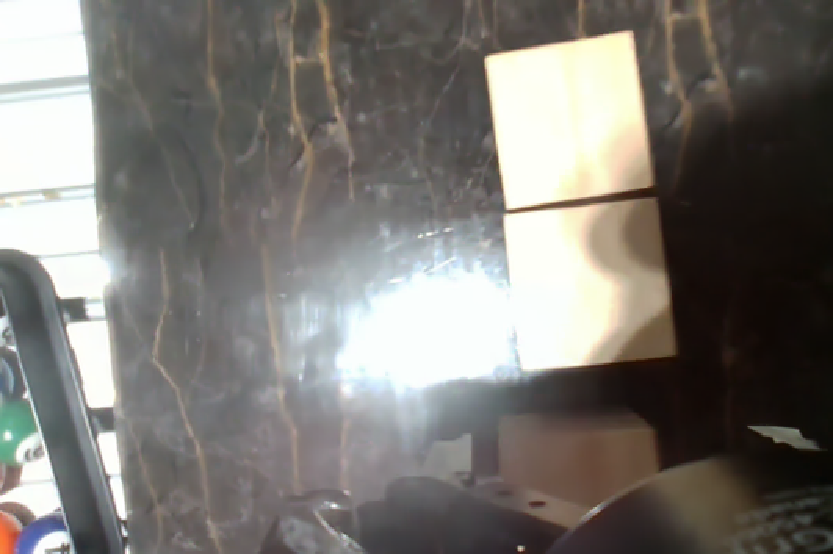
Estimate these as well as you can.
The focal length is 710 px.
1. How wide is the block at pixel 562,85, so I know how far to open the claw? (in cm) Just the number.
4.7
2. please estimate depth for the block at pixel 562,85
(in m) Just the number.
0.226
